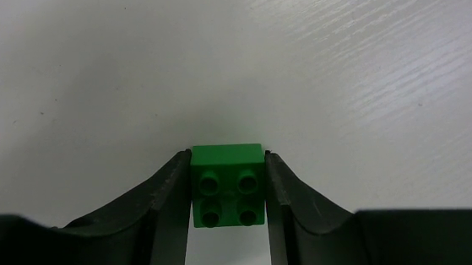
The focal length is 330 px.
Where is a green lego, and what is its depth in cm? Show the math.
Pixel: (226, 173)
Endpoints: (227, 145), (229, 225)
Apparent span = √((229 - 227)² + (225 - 145)²) = 80 px
Physical span ≈ 3.4 cm
Depth = focal length · physical span / apparent span = 330 · 3.4 / 80 = 14.0 cm
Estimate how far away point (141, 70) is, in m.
0.14
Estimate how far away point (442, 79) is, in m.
0.15
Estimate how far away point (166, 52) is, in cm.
13.7
